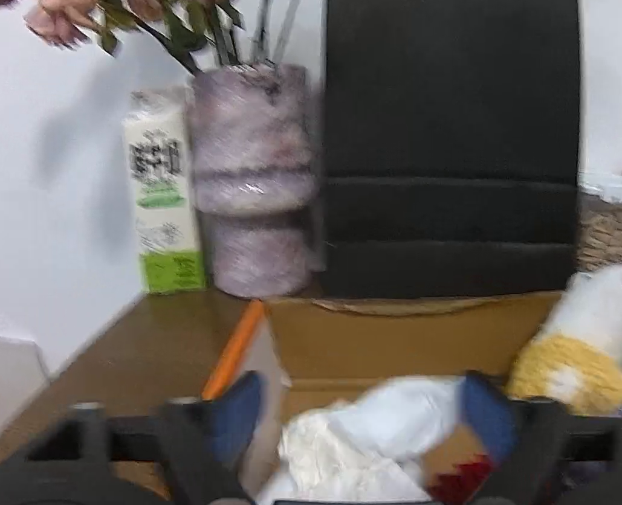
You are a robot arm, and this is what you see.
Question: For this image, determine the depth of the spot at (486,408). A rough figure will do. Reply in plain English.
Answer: The depth is 11 centimeters.

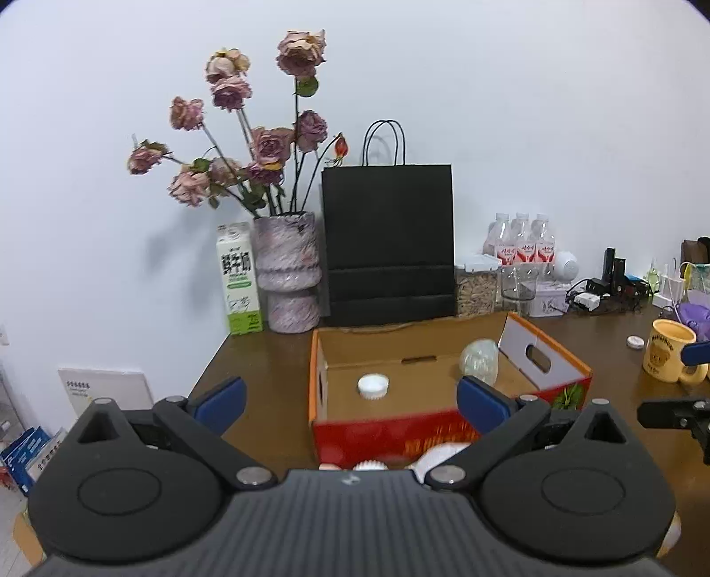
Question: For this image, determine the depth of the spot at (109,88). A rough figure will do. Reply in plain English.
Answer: The depth is 58 centimeters.

